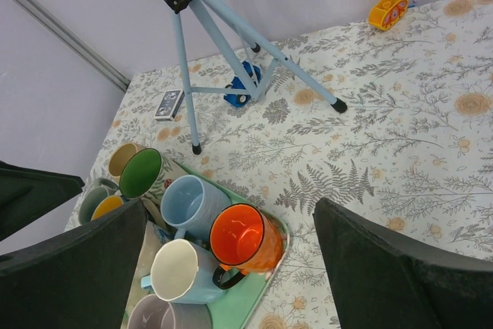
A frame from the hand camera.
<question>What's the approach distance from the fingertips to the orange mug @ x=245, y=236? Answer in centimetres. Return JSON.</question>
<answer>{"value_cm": 14.4}</answer>
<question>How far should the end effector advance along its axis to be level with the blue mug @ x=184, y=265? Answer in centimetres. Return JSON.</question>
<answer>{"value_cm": 8.0}</answer>
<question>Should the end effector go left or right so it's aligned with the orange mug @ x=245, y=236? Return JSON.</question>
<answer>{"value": "right"}</answer>
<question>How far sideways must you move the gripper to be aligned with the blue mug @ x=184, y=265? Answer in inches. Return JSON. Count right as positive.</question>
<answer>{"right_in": -2.5}</answer>
